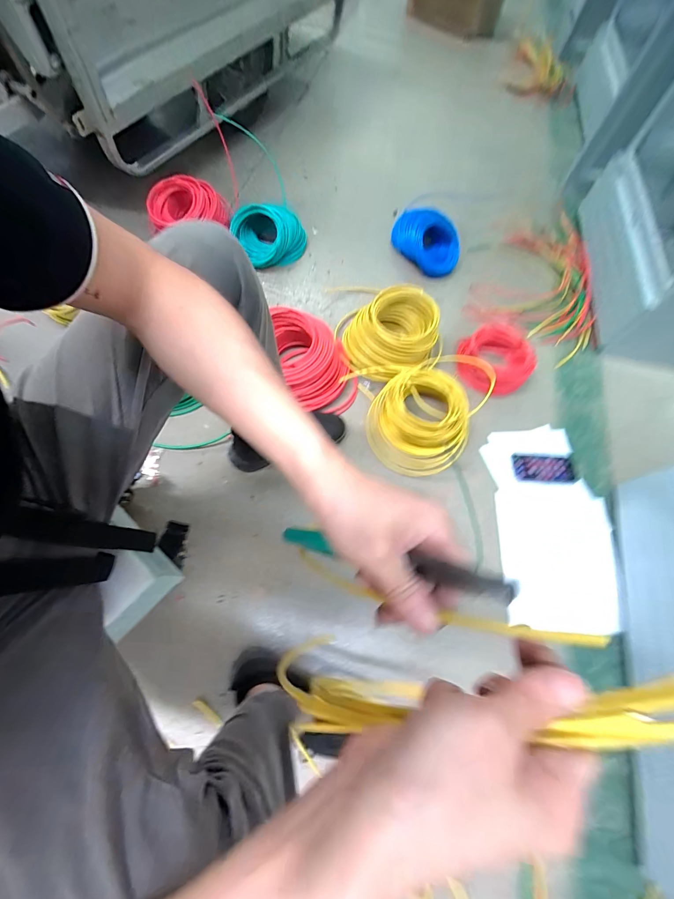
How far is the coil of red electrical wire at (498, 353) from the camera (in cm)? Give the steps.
Edge pixels: (456, 364), (536, 364)
Actual size across the view ≈ 22.2 cm
Size in pixels = 536 - 456 = 80 px
Focal length ≈ 340 px
Depth = focal length × actual size / size in pixels = 340 × 22.2 / 80 = 94.3 cm
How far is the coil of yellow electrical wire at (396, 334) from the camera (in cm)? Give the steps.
Edge pixels: (340, 334), (439, 334)
Actual size across the view ≈ 26.4 cm
Size in pixels = 439 - 340 = 99 px
Depth = focal length × actual size / size in pixels = 340 × 26.4 / 99 = 90.7 cm
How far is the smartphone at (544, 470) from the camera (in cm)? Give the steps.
Edge pixels: (512, 468), (575, 470)
Actual size across the view ≈ 15.9 cm
Size in pixels = √((575 - 512)² + (470 - 468)²) = 63 px
Depth = focal length × actual size / size in pixels = 340 × 15.9 / 63 = 85.8 cm
